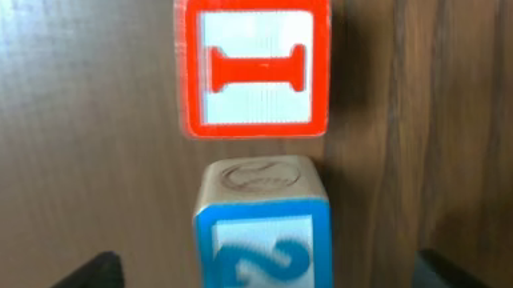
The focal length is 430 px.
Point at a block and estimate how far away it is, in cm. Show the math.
Pixel: (263, 207)
Edges: (198, 241), (330, 235)
Size in the image = sqrt((330 - 198)**2 + (241 - 235)**2) = 132 px
Physical size ~ 2.9 cm
Distance = focal length * physical size / size in the image = 430 * 2.9 / 132 = 9.4 cm
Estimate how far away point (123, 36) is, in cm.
11.6
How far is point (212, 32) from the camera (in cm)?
8.7
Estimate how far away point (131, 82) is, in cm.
11.9
